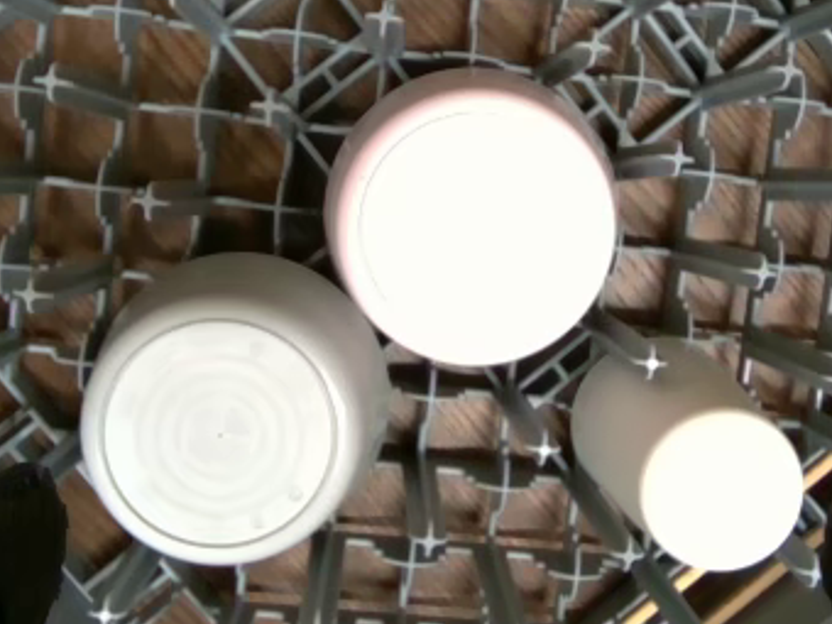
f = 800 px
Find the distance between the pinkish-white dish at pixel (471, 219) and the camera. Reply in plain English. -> Around 0.277 m.
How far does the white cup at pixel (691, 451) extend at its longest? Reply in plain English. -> That's around 0.098 m.
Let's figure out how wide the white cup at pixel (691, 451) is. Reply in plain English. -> Around 0.062 m across.
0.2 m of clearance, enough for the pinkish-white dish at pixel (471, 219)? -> yes
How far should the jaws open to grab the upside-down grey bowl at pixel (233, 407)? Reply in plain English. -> 0.105 m or so.
